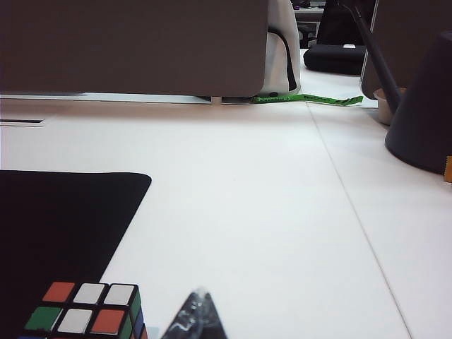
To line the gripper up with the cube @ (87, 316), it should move 3.0 inches left and 3.6 inches down.
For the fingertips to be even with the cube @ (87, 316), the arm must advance 2.1 inches.
